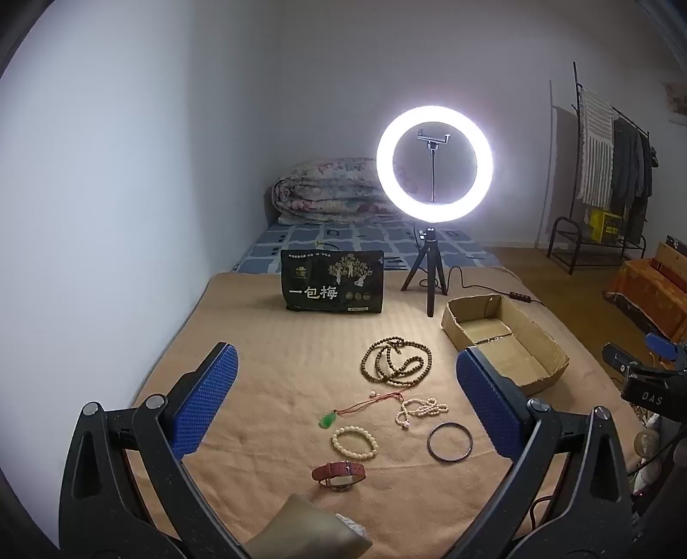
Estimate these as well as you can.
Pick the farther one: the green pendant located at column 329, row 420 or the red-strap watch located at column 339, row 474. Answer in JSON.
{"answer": "green pendant"}
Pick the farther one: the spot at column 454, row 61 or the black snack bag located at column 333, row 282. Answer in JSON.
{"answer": "spot at column 454, row 61"}
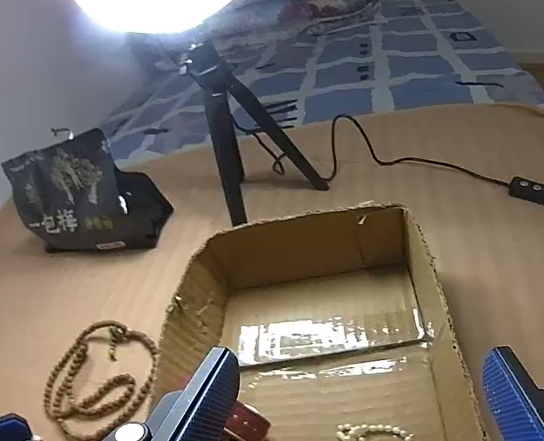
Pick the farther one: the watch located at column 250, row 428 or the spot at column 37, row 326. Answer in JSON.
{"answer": "spot at column 37, row 326"}
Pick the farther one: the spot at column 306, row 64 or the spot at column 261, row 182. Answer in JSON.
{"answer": "spot at column 306, row 64"}
